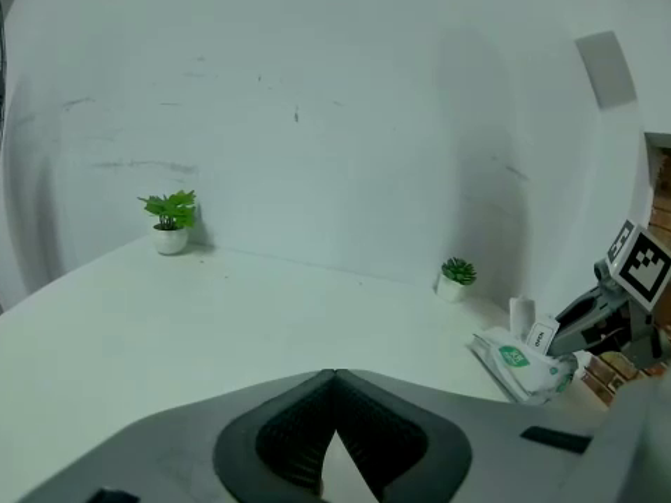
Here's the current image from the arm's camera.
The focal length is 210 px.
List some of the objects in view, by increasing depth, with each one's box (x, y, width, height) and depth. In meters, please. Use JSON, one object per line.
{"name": "green potted plant", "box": [140, 190, 56, 64], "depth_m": 0.272}
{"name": "green potted plant", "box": [436, 257, 41, 45], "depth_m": 0.354}

